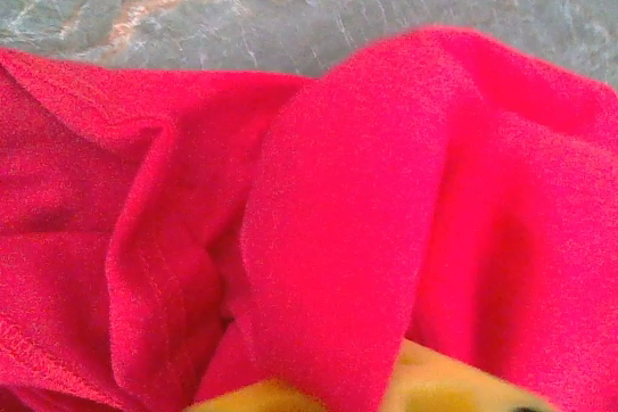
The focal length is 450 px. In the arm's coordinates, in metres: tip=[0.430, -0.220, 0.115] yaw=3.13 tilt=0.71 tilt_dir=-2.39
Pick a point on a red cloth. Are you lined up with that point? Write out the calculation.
Red cloth: pixel (216, 232)
Spot straight below the gripper: (249, 294)
Error right in the image ≈ -0.010 m
Error up in the image ≈ 0.023 m
Image right, in the arm's axes = (cos(yaw), sin(yaw)) = (cos(3.13), sin(3.13)) = (-1.000, 0.012)
Image up, in the arm's axes = (-sin(yaw), cos(yaw)) = (-0.012, -1.000)
Move = error right · image right + error up · image up = -0.010 · (-1.000, 0.012) + 0.023 · (-0.012, -1.000) = (0.010, -0.023) m
New position = tip + move = (0.430, -0.220) + (0.010, -0.023) = (0.440, -0.243) m
Distance to move = √(0.010² + (-0.023)²) = 0.025 m
Lined up (within 0.02 m)? 0.025 ≥ 0.02, so no
